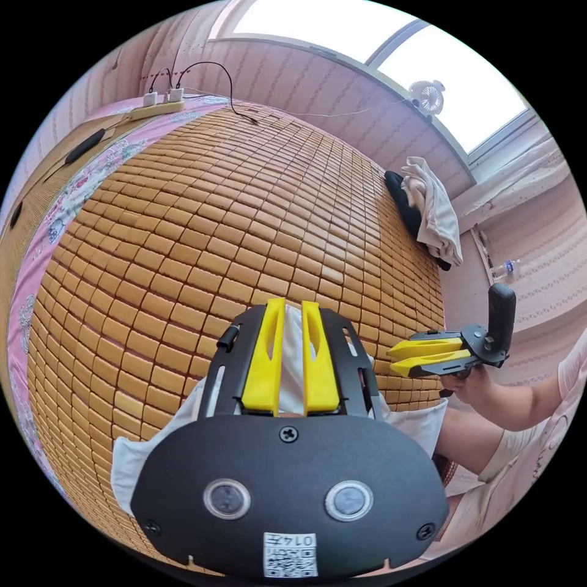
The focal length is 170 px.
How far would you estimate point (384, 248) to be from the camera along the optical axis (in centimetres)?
32.0

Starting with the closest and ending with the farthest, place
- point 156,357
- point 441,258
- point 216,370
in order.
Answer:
point 216,370, point 156,357, point 441,258

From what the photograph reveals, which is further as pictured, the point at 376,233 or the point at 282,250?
the point at 376,233

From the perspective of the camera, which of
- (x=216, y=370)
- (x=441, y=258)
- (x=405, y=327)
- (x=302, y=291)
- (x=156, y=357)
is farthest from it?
(x=441, y=258)

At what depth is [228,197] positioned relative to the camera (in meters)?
0.216

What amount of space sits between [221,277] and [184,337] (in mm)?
78

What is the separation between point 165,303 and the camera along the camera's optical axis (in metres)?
0.152

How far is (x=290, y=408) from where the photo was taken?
0.162 meters

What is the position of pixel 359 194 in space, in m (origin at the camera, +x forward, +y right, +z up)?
(0.358, 0.156, 0.258)

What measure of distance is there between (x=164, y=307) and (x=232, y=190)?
19.4cm

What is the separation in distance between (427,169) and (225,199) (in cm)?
56.4

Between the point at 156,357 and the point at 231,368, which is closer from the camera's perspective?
the point at 231,368

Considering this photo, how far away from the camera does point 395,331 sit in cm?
26.5

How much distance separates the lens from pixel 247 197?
22.9 cm

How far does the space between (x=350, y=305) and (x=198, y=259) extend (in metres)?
0.210

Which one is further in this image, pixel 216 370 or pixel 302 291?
pixel 302 291

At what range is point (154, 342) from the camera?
0.137 metres

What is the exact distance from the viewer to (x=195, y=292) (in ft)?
0.553

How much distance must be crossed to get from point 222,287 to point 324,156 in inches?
17.29

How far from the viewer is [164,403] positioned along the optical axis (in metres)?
0.123

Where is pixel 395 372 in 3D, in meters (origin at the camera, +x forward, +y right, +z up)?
(0.243, 0.165, -0.121)

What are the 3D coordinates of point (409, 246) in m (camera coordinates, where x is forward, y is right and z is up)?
(0.377, 0.294, 0.139)

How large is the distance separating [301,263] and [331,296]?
60mm
